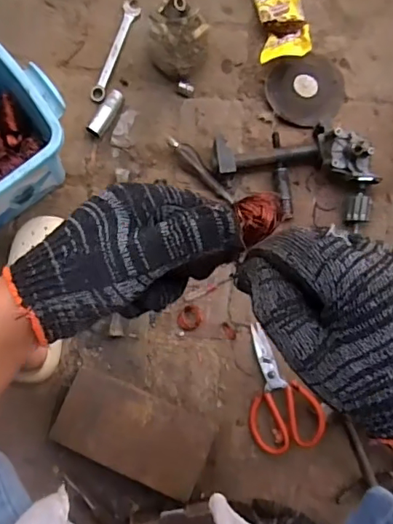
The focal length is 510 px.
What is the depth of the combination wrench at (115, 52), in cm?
83.3
